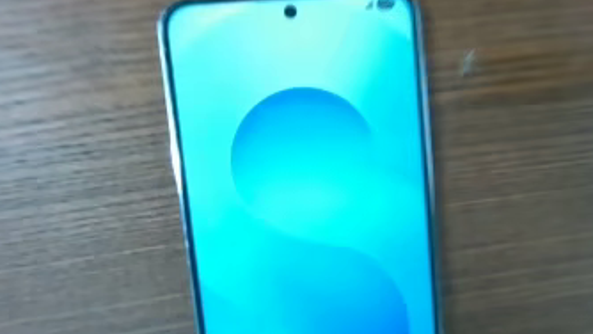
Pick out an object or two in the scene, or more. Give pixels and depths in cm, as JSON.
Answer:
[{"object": "slim turquoise-screened smartphone", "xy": [302, 240], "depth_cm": 16.7}]

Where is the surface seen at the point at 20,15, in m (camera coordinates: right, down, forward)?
(-0.075, -0.041, 0.172)

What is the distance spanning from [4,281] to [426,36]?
141 mm

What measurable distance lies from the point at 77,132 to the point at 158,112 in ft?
0.076

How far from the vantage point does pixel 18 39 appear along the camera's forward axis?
17.3 centimetres

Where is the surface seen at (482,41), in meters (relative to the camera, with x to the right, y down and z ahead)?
(0.055, -0.037, 0.167)

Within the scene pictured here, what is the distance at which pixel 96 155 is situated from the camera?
6.84 inches

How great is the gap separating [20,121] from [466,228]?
0.132 meters

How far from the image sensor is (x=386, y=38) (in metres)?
0.163

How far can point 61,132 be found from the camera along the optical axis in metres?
0.174

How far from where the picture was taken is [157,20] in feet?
0.561

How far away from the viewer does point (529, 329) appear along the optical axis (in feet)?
0.565

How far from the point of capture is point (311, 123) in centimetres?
16.5

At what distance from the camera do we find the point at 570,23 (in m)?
0.166

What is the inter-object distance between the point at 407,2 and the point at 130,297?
0.385 feet
